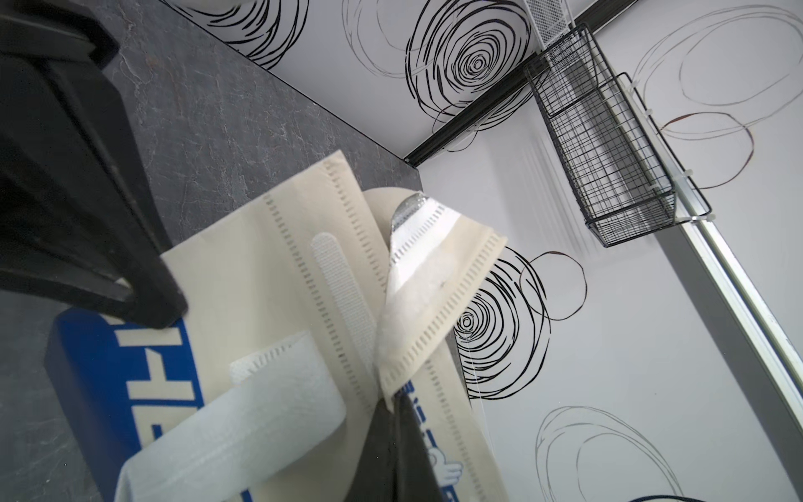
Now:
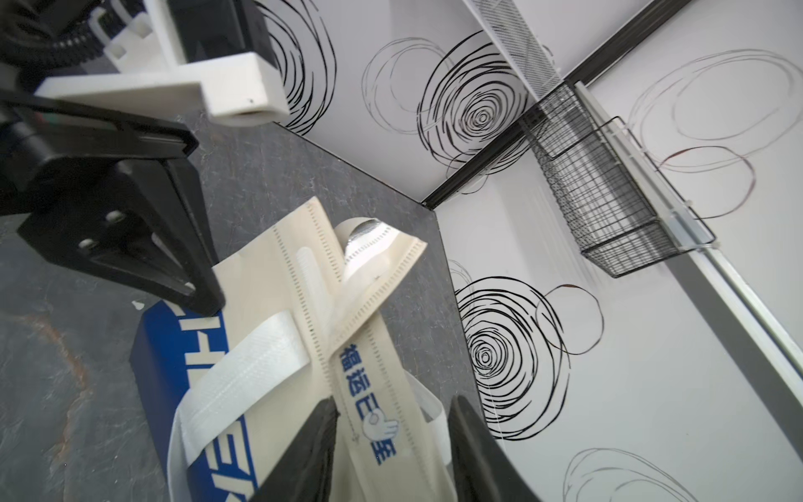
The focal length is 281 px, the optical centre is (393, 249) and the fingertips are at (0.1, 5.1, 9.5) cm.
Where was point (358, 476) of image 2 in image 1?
out of view
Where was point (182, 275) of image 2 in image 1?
[109, 269]
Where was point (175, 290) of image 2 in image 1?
[98, 293]
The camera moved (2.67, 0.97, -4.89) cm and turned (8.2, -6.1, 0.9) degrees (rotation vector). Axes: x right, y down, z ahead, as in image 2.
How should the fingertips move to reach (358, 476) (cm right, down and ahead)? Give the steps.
In image 1: out of view, so can't triangulate
Estimated depth ≈ 12.2 cm
Right of the camera ≈ -1.5 cm
Down from the camera ≈ 9.2 cm
From the fingertips = (right, down, depth) - fingertips = (-1.5, 9.2, 12.2) - (0.1, 5.1, 9.5) = (-1.6, 4.1, 2.7) cm
Would the fingertips close on that exact spot? no
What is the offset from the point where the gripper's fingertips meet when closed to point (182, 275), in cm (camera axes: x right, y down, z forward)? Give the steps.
In image 1: (109, 269)
Lens distortion: small
Without the rotation = (109, 269) rotated by (-8.2, 6.1, -0.9) degrees = (160, 310)
Disparity in y = 310 - 275 = 35 px
Pixels from centre = 310 - 249 = 61 px
Depth = (focal length × move down - pixels from centre × move ahead) / disparity = (281 × 0.97 - 61 × (-4.89)) / 35 = (272.57 - (-298.29)) / 35 = 570.86 / 35 = 16.3 cm
Right of the camera = (x - centre x) × depth / focal length = (182 - 393) × 16.3 / 281 = -12.2 cm
Down from the camera = (y - centre y) × depth / focal length = (275 - 249) × 16.3 / 281 = 1.5 cm
From the fingertips = (right, down, depth) - fingertips = (-12.2, 1.5, 16.3) - (0.1, 5.1, 9.5) = (-12.3, -3.6, 6.8) cm
Would the fingertips close on that exact spot? no
